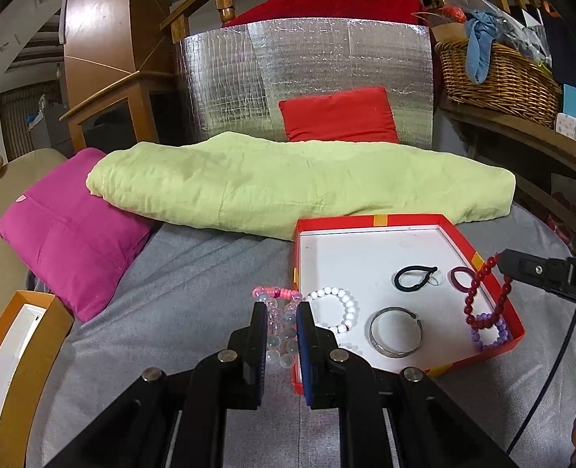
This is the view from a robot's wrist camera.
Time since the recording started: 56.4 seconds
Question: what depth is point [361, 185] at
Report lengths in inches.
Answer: 15.6 inches

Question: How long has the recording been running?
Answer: The recording has been running for 56.4 seconds.

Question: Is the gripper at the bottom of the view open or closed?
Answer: Nearly closed

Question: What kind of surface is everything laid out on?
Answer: A grey fabric surface, like a bed

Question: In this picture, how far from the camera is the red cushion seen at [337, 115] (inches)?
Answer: 31.0 inches

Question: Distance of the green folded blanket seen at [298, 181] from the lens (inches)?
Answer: 15.4 inches

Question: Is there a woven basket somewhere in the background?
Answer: Yes, there is

